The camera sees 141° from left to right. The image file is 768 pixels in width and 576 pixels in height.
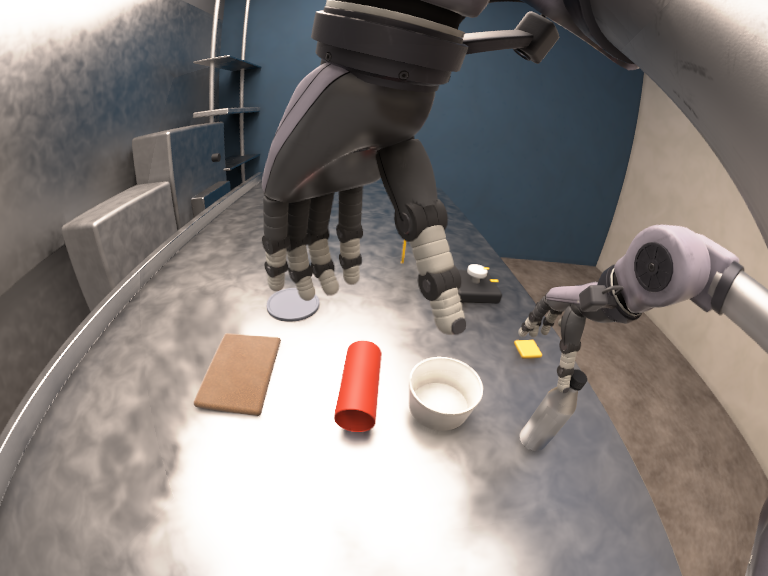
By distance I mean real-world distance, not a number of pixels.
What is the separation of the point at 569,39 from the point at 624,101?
3.050 feet

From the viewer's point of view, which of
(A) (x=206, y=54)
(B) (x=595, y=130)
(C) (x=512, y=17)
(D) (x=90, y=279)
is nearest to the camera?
(D) (x=90, y=279)

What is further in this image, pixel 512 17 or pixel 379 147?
pixel 512 17

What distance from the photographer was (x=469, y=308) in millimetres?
720

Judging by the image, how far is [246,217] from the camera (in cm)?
112.9

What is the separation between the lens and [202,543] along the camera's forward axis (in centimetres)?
23.9

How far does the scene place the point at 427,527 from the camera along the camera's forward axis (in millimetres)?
302

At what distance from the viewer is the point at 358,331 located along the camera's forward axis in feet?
2.03

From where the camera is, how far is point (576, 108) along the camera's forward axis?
228.2 centimetres

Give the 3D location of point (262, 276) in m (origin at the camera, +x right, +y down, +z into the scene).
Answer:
(-0.316, -0.030, 0.766)

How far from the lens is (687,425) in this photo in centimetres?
124.7

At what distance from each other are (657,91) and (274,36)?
377.2cm

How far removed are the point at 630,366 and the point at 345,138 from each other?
2.58 meters

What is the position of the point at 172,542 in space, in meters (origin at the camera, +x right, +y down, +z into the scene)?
(-0.260, 0.313, 0.226)

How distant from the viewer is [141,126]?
1219mm

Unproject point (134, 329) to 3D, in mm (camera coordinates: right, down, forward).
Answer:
(-556, 92, 533)

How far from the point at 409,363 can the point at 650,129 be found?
366.6 cm

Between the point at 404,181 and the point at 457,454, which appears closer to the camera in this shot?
the point at 404,181

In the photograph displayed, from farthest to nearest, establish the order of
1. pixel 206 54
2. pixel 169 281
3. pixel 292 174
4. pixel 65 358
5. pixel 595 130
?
pixel 595 130 → pixel 206 54 → pixel 169 281 → pixel 65 358 → pixel 292 174

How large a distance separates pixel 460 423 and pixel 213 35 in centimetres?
243.0

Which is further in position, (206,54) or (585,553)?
(206,54)

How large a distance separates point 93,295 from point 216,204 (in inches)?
26.92

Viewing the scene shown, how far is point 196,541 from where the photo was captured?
239 mm
